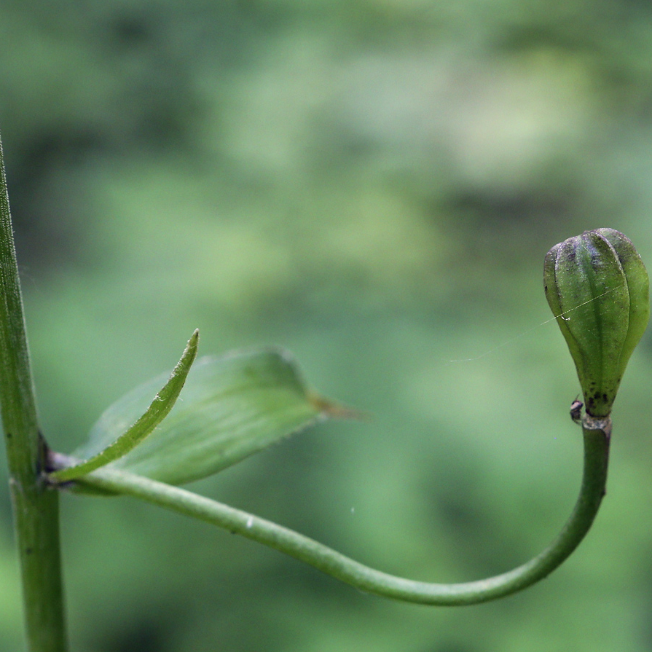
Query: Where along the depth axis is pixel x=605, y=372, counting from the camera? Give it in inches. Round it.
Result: 6
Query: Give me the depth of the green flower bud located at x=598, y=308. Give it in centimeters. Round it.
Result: 16
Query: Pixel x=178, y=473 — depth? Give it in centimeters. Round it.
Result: 19
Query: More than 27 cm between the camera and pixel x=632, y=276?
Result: No
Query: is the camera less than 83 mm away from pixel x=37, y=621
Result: No
